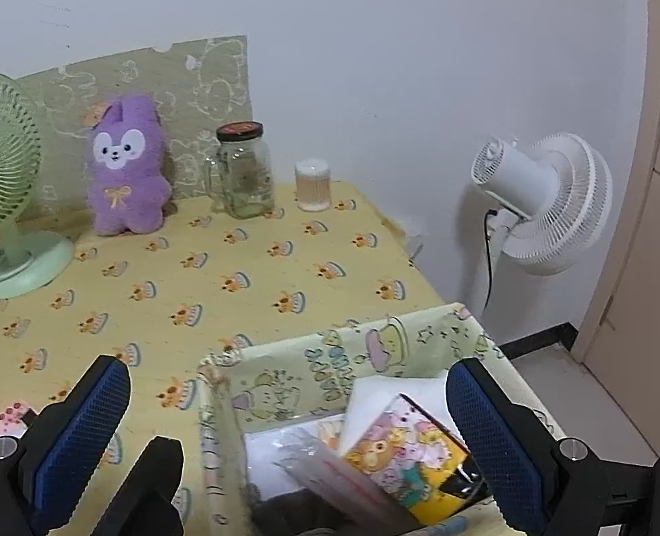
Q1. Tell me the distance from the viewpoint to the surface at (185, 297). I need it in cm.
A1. Looks like 47.5 centimetres.

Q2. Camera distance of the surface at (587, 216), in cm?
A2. About 61.3 centimetres from the camera.

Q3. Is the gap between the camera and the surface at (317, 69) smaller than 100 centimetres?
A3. yes

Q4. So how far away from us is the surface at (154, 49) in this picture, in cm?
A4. About 56.4 centimetres from the camera.

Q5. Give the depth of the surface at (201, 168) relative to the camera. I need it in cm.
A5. Its depth is about 69.9 centimetres.

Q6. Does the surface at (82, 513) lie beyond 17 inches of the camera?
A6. no

